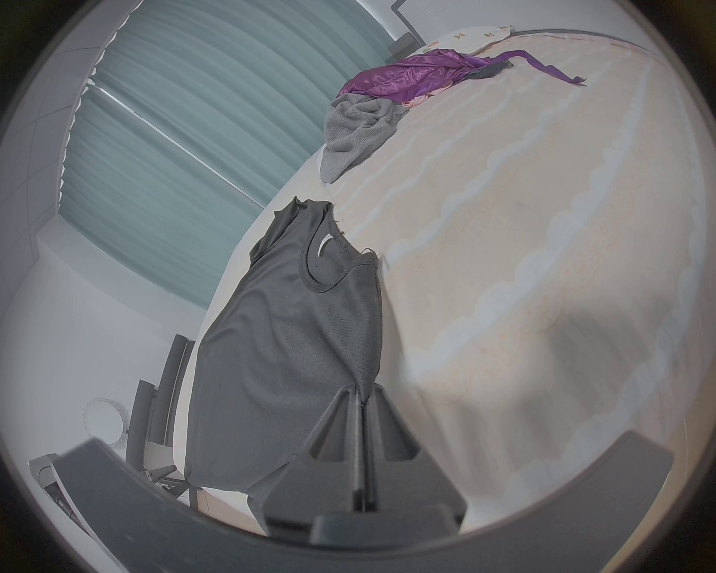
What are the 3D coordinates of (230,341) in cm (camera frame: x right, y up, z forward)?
(-23.3, -9.9, 30.6)

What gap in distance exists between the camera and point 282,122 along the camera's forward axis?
111.2 centimetres

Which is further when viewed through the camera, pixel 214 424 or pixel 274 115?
pixel 274 115

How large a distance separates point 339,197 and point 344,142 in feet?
0.389

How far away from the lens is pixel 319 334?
15.4 centimetres

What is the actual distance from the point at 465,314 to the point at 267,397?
184mm

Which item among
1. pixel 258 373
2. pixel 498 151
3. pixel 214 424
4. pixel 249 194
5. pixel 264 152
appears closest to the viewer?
pixel 498 151

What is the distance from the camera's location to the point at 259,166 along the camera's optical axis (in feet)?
4.234

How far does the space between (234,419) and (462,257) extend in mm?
293

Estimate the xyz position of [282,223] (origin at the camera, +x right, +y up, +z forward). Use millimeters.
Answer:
(-161, 134, 382)

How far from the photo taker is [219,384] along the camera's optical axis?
0.261m

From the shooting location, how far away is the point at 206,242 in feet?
5.217

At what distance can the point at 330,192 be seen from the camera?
1.100 feet

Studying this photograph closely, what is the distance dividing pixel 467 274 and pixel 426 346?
4.8cm

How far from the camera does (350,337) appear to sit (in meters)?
0.124

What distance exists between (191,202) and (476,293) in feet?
6.863

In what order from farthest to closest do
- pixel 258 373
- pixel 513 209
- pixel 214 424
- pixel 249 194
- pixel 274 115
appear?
pixel 249 194 > pixel 274 115 > pixel 214 424 > pixel 258 373 > pixel 513 209

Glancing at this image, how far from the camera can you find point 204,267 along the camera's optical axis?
1770 millimetres

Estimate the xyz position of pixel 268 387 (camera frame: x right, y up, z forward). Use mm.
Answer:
(-89, -99, 168)

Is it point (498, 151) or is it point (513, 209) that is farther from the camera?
point (498, 151)

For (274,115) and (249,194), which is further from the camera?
(249,194)

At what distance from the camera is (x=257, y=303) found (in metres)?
0.285

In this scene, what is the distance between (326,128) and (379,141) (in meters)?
0.121
